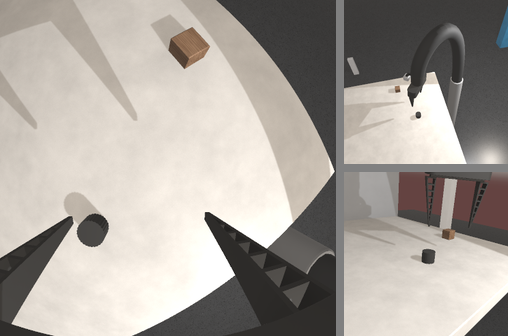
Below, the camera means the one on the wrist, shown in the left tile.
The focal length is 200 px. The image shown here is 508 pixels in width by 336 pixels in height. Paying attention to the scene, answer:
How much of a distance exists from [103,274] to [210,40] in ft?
1.144

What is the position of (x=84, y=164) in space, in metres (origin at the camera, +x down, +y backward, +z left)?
(-0.004, -0.229, 0.100)

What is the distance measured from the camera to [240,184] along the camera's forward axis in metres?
0.250

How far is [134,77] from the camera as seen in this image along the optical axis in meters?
0.227

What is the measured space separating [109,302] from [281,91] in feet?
1.300

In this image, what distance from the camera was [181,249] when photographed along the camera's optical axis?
0.248 meters

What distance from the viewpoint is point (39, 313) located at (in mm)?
236

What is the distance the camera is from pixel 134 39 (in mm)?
223

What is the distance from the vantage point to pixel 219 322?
1132 millimetres

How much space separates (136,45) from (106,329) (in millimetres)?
429

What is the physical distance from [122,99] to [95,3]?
166 mm

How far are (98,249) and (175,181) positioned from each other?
5.26 inches

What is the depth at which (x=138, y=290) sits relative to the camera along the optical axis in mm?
248

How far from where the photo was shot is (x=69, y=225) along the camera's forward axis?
140 mm

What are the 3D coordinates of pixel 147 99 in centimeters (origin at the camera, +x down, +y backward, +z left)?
(-8.1, -23.1, 2.4)

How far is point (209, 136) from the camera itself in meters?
0.241

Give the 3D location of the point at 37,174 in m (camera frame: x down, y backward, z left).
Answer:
(0.008, -0.223, 0.168)
